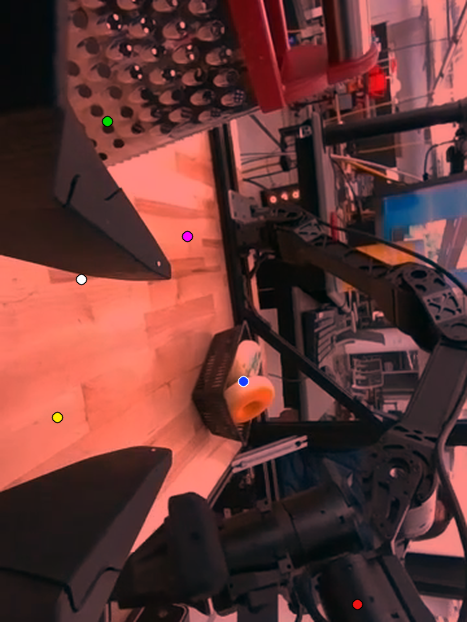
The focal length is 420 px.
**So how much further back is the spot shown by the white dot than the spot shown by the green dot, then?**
10.6 cm.

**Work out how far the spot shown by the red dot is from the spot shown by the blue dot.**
30.5 cm.

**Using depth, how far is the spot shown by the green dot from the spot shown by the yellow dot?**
21.9 cm.

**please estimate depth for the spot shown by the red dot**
28.5 cm.

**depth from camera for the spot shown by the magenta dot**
59.9 cm.

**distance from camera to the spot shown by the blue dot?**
55.9 cm.

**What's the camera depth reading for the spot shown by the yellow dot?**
32.4 cm.

